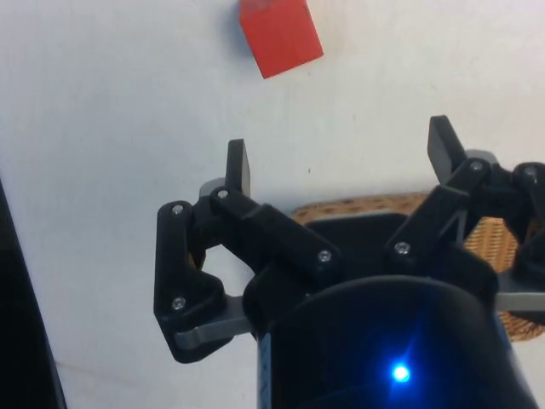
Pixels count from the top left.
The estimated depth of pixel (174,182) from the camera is 19.8 inches.
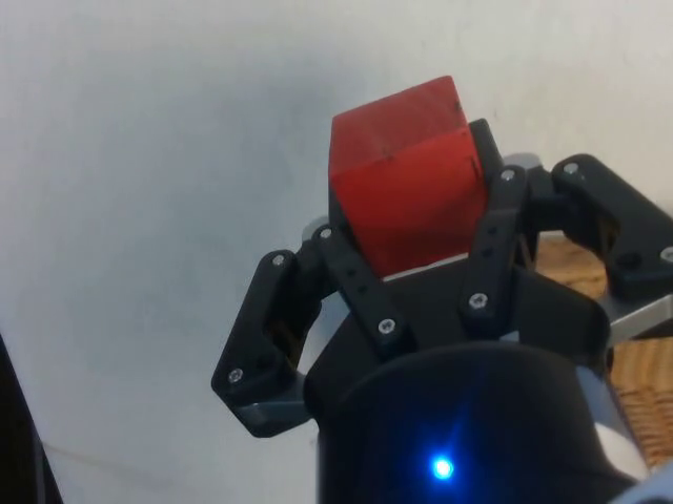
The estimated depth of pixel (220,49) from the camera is 13.6 inches.
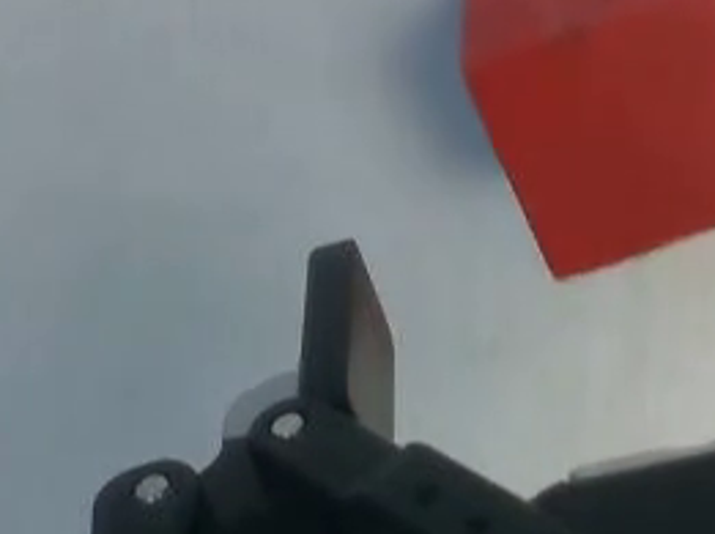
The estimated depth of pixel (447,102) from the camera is 14.1 inches.
